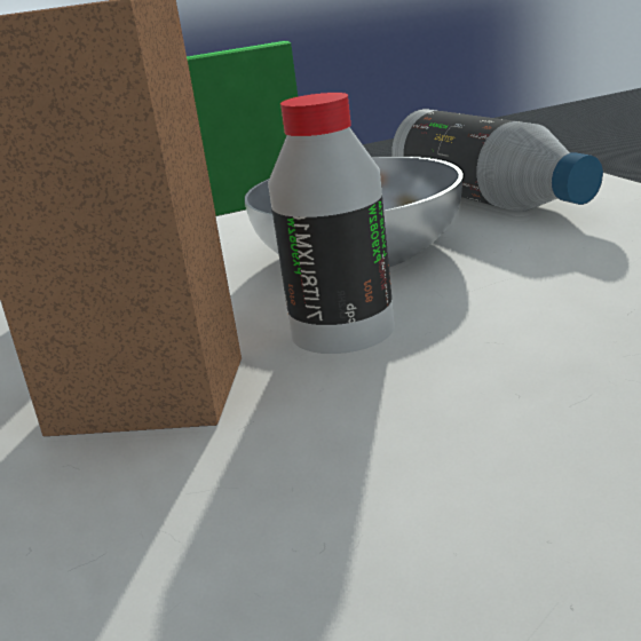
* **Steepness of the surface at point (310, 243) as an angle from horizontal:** 90°
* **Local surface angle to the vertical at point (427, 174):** 9°
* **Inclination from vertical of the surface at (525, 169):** 16°
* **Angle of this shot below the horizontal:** 24°
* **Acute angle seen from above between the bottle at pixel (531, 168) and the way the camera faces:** 27°
